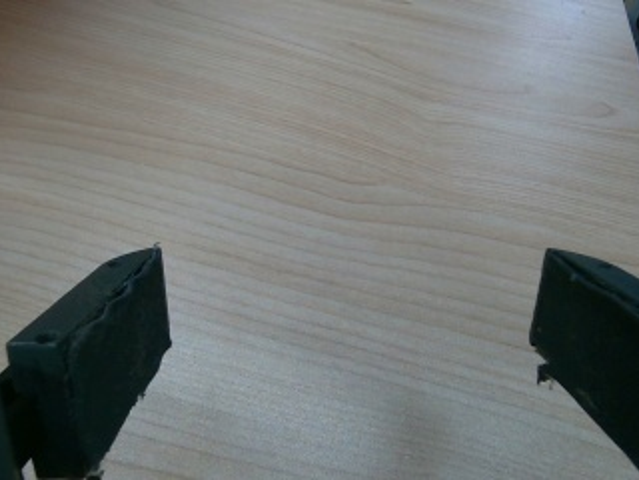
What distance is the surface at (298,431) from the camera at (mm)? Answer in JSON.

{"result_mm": 124}

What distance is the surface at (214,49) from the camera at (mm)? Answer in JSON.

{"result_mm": 222}

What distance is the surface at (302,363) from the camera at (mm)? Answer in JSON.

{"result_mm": 135}

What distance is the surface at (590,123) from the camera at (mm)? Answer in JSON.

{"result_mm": 216}

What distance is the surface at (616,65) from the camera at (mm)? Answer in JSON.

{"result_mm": 246}

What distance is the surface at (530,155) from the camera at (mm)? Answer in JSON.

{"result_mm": 198}

